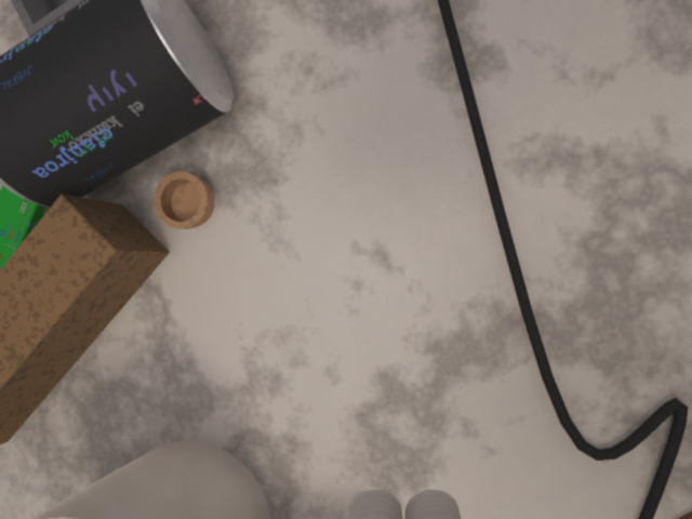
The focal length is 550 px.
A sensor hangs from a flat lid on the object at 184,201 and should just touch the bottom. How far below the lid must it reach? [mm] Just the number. 10
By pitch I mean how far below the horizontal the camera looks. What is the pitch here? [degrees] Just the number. 79
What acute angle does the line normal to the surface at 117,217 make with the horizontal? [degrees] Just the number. 0
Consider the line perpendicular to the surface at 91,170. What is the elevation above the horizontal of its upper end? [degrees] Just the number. 15
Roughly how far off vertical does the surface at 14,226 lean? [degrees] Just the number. 90
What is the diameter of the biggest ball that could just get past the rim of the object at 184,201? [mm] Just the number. 23
